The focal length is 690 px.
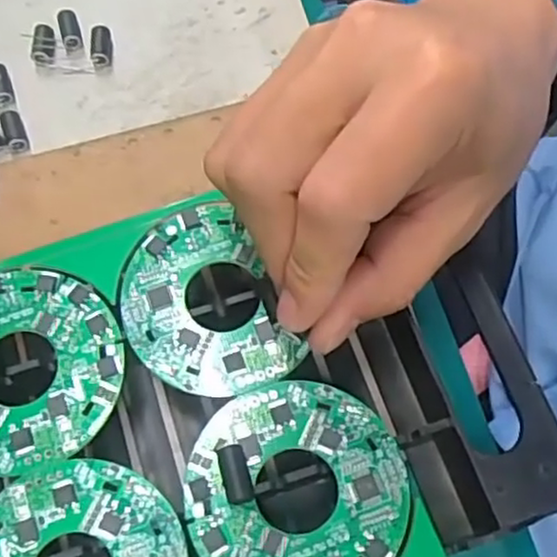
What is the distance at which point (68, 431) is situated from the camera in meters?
0.221

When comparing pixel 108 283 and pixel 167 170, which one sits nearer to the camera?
pixel 108 283

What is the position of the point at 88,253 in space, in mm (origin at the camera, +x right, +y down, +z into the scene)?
(-67, -9, 244)

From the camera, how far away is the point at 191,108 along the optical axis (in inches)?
12.32

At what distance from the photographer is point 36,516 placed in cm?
21.0

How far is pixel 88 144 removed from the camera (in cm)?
30.3

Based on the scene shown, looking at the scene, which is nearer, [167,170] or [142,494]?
[142,494]

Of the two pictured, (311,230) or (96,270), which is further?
(96,270)

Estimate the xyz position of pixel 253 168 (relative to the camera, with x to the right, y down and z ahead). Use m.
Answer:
(-0.007, -0.030, 0.191)

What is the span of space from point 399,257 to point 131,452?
12.0cm

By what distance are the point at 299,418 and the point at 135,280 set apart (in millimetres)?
74

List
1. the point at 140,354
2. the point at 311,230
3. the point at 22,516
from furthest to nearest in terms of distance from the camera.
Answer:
the point at 140,354 > the point at 22,516 > the point at 311,230

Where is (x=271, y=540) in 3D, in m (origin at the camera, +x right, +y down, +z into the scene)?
(-0.002, 0.079, 0.208)

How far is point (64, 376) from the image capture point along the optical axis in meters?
0.228

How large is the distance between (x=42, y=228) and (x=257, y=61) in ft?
0.404

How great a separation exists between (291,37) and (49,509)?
0.752 ft

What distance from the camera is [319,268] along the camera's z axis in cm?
19.1

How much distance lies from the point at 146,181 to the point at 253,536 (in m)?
0.156

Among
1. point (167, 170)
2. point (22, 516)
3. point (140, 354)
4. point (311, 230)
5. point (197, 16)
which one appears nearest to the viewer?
point (311, 230)

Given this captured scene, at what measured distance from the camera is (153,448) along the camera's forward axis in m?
0.250

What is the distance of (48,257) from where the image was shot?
243 mm

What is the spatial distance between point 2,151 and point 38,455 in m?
0.143

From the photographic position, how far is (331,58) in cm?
18.9
